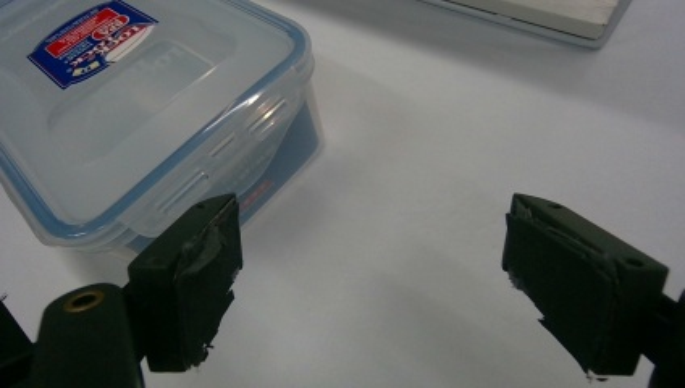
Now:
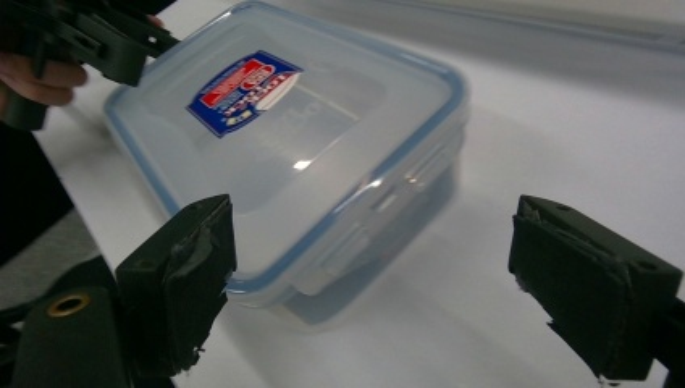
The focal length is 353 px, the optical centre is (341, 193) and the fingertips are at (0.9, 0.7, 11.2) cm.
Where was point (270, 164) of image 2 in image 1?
[115, 115]
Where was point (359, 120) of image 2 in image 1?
[206, 73]
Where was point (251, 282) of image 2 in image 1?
[87, 225]
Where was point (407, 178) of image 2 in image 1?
[247, 126]
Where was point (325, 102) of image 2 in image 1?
[176, 55]
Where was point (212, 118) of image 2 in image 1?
[57, 69]
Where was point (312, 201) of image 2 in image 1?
[157, 148]
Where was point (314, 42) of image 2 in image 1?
out of view
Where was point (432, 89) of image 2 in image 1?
[278, 44]
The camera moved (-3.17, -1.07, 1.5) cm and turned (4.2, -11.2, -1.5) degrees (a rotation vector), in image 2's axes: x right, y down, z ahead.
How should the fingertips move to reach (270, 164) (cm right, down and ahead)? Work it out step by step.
Match in image 1: (115, 115)
Lens distortion: small
Without the rotation = (115, 115) rotated by (-4.2, 11.2, 1.5) degrees = (206, 143)
Disparity in x = 206 − 270 = -64 px
Pixels from centre = 206 − 341 = -135 px
Depth = (focal length × move right − pixels from centre × move ahead) ÷ disparity = (353 × (-3.17) − (-135) × 1.5) ÷ (-64) = (-1119.01 − (-202.5)) ÷ (-64) = -916.51 ÷ (-64) = 14.3 cm
Right of the camera = (x − centre x) × depth ÷ focal length = (270 − 341) × 14.3 ÷ 353 = -2.9 cm
Down from the camera = (y − centre y) × depth ÷ focal length = (164 − 193) × 14.3 ÷ 353 = -1.2 cm
Offset = (right, down, depth) − fingertips = (-2.9, -1.2, 14.3) − (0.9, 0.7, 11.2) = (-3.8, -1.9, 3.1) cm
If I closed now, would that point be between the fingertips? no
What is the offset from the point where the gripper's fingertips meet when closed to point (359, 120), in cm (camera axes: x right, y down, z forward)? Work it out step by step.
Match in image 1: (206, 73)
Lens distortion: small
Without the rotation = (206, 73) rotated by (-4.2, 11.2, 1.5) degrees = (285, 104)
Disparity in x = 285 − 359 = -74 px
Pixels from centre = 285 − 341 = -56 px
Depth = (focal length × move right − pixels from centre × move ahead) ÷ disparity = (353 × (-3.17) − (-56) × 1.5) ÷ (-74) = (-1119.01 − (-84)) ÷ (-74) = -1035.01 ÷ (-74) = 14.0 cm
Right of the camera = (x − centre x) × depth ÷ focal length = (359 − 341) × 14.0 ÷ 353 = 0.7 cm
Down from the camera = (y − centre y) × depth ÷ focal length = (120 − 193) × 14.0 ÷ 353 = -2.9 cm
Offset = (right, down, depth) − fingertips = (0.7, -2.9, 14.0) − (0.9, 0.7, 11.2) = (-0.2, -3.6, 2.8) cm
If I closed now, would that point be between the fingertips? no
